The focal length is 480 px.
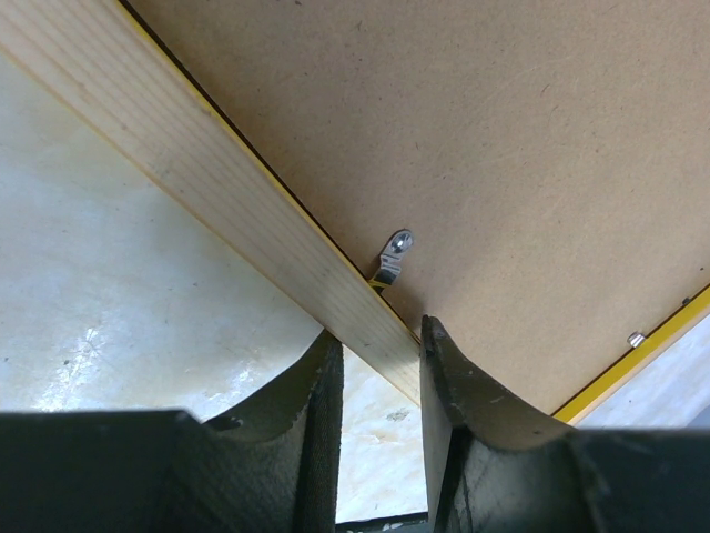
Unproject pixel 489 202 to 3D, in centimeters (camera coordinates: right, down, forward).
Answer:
(4.0, -1.9, 14.2)

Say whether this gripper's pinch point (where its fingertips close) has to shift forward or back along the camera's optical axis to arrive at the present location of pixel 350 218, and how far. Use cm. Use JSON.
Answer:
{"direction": "back", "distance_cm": 2.6}

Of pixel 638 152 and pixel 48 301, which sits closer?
pixel 48 301

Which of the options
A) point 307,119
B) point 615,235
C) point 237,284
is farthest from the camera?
point 615,235

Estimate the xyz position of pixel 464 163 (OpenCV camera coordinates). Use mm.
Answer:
(30, -28, 128)

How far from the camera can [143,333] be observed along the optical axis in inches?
4.70

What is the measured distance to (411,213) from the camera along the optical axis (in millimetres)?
131

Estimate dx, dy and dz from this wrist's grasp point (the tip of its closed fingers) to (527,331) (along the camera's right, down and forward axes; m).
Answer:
(0.064, 0.008, 0.048)

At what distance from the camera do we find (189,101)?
85mm

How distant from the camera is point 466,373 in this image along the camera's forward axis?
0.097m

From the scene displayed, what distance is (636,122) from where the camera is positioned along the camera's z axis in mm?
148

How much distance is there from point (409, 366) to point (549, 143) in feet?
0.282

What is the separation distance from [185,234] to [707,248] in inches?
9.63

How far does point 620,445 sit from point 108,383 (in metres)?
0.124

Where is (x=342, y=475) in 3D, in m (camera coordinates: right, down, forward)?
(-0.006, 0.094, 0.216)

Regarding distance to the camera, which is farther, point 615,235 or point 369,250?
point 615,235

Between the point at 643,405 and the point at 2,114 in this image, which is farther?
the point at 643,405

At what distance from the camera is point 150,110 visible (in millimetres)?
83

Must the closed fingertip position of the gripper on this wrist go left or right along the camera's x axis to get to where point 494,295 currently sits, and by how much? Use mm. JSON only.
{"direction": "right", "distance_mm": 42}

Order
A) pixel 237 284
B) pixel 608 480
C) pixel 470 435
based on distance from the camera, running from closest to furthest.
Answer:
pixel 608 480 → pixel 470 435 → pixel 237 284

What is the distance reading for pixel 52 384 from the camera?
0.383ft

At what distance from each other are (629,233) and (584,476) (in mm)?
181

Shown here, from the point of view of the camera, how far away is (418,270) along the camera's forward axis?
147mm

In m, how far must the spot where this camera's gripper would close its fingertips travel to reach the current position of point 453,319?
0.034

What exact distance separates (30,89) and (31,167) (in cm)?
1.4

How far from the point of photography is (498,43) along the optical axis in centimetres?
11.0

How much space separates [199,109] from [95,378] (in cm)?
7.5
